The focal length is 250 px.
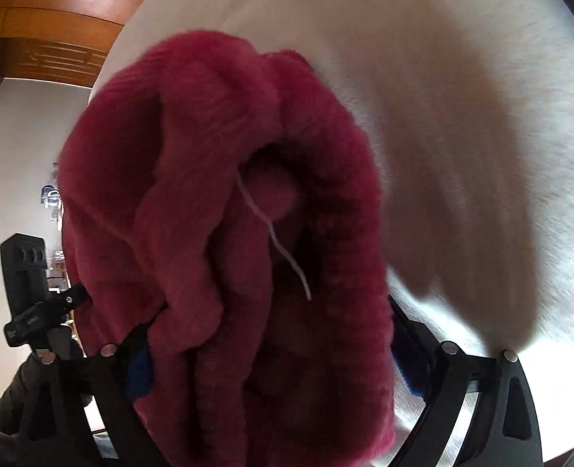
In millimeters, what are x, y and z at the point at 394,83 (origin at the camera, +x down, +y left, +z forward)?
(-59, -43, 76)

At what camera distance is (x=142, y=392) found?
6.4 centimetres

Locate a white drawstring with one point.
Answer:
[276, 244]

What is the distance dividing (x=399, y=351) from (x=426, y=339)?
0.014m

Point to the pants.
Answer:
(221, 228)

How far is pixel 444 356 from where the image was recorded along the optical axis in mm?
64

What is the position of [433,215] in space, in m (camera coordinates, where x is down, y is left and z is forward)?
(-0.007, -0.056, 0.081)

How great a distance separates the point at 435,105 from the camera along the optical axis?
0.069 meters

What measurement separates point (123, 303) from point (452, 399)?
13.7 centimetres

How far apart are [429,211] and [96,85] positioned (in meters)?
0.653

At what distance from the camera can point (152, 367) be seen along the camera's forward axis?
72 millimetres

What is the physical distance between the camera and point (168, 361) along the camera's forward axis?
7.2cm

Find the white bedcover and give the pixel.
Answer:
(459, 128)

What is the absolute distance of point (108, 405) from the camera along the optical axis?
0.137 ft

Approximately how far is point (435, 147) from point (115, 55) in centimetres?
55.2

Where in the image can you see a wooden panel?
(50,22)

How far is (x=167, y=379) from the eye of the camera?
0.234 ft

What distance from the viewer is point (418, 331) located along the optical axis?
0.079 metres
